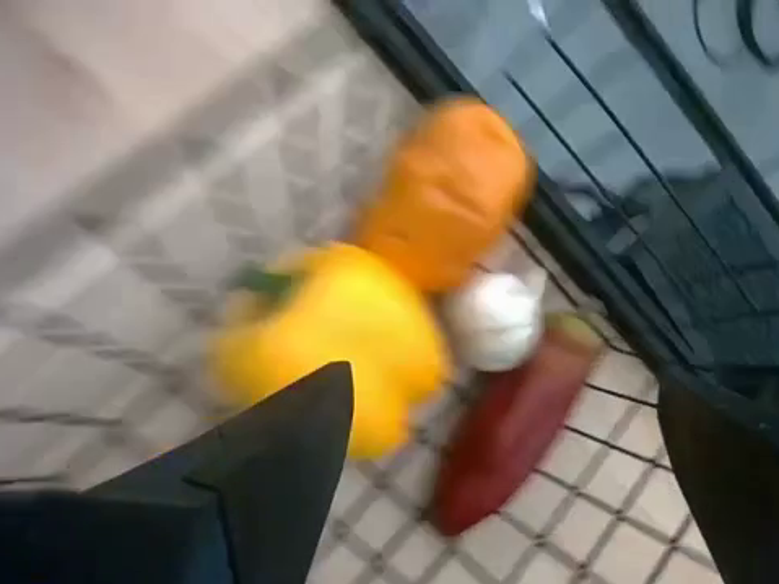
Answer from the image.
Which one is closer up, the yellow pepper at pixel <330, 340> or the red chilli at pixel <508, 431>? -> The yellow pepper
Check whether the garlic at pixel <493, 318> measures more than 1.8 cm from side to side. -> Yes
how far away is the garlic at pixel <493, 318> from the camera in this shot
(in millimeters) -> 226 mm
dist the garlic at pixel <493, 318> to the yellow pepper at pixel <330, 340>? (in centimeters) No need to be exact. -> 8 cm
